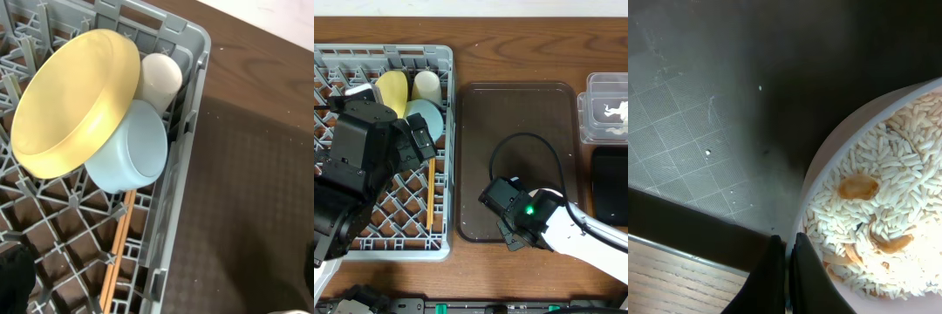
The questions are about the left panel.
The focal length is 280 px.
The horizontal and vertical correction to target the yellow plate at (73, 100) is 0.089 m left and 0.001 m up.
